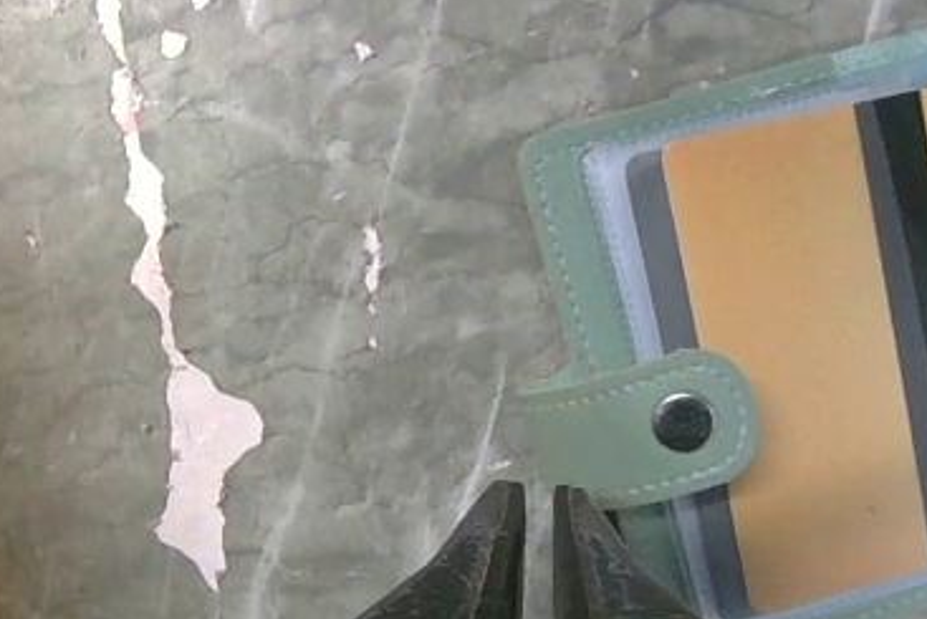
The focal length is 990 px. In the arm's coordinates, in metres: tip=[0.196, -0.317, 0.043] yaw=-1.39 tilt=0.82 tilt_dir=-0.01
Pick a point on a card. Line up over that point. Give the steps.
Card: pixel (809, 238)
Going straight down, the gripper lands at: (522, 483)
Offset right in the picture ≈ 0.050 m
Offset up in the picture ≈ 0.044 m
Picture right, in the arm's axes = (cos(yaw), sin(yaw)) = (cos(-1.39), sin(-1.39)) = (0.180, -0.984)
Picture up, in the arm's axes = (-sin(yaw), cos(yaw)) = (0.984, 0.180)
Move = offset right × picture right + offset up × picture up = 0.050 × (0.180, -0.984) + 0.044 × (0.984, 0.180) = (0.052, -0.041) m
Goal = tip + move = (0.196, -0.317) + (0.052, -0.041) = (0.248, -0.358) m
Distance to move = √(0.052² + (-0.041)²) = 0.066 m
Lined up already (within 0.02 m)? 0.066 ≥ 0.02, so no
